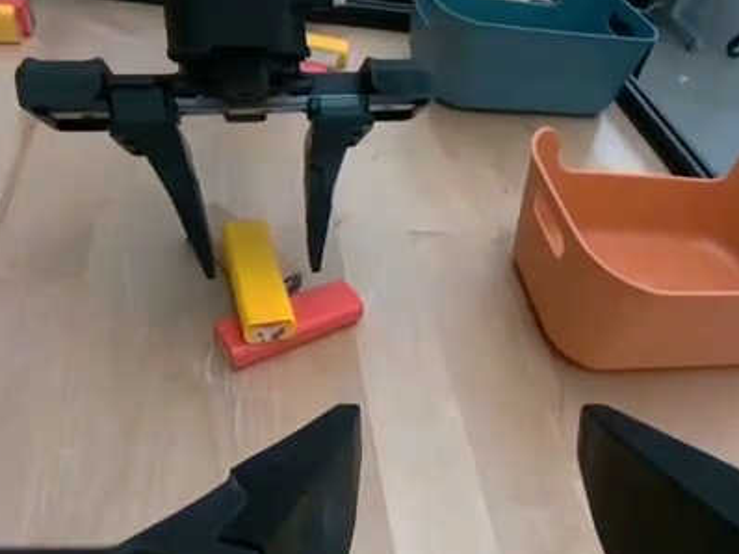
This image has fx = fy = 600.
(1) Does a leftward nudge carry the yellow bar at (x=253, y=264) toward the centre or away from the centre of the image?
Solution: away from the centre
(2) If the yellow bar must leave the photo by the nearest side, which way does it travel, right or left?
Solution: left
